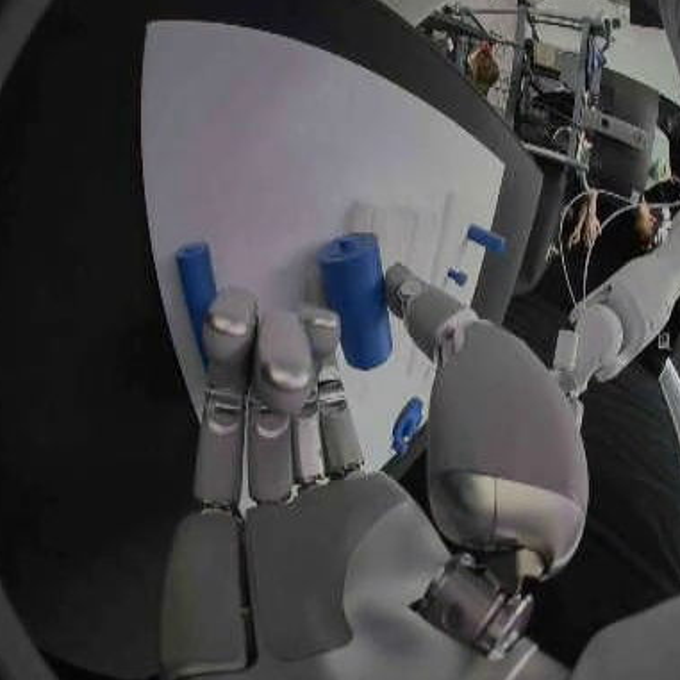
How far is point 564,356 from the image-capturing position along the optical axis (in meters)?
0.246

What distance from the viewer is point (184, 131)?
71 mm

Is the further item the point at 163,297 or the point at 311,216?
the point at 311,216

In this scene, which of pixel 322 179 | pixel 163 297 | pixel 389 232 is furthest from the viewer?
pixel 389 232

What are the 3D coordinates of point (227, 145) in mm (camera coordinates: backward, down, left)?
(-85, -66, 50)

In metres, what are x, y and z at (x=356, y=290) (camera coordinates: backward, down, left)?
(-0.131, -0.022, -0.009)

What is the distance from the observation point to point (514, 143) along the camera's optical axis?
256 millimetres

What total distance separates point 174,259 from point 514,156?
0.442 metres

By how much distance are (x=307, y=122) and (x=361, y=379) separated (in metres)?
0.172

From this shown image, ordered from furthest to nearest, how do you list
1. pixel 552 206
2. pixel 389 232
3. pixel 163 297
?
1. pixel 552 206
2. pixel 389 232
3. pixel 163 297

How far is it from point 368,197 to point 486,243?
158 millimetres

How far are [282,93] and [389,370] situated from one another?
0.216 metres

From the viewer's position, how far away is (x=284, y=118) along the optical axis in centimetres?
9.4

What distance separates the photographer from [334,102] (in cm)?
10.3

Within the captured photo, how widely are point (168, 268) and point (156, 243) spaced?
0.011 m

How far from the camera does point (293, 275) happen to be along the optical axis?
0.134m

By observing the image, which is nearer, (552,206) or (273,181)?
(273,181)

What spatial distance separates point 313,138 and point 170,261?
8.3 centimetres

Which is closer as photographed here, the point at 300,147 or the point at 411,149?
the point at 300,147

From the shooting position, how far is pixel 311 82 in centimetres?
9.2

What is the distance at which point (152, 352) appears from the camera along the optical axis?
0.101 meters

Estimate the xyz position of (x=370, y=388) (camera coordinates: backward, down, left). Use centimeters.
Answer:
(-24.0, 3.9, -3.0)

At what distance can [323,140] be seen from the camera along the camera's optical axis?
0.360 feet
